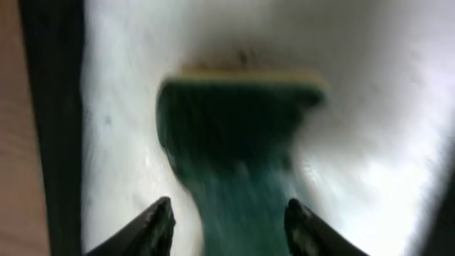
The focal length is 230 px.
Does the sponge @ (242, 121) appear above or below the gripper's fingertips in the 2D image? above
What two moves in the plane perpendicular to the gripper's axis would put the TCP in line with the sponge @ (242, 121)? 7 millimetres to the right and 28 millimetres up
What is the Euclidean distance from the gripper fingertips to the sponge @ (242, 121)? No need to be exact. 40 millimetres
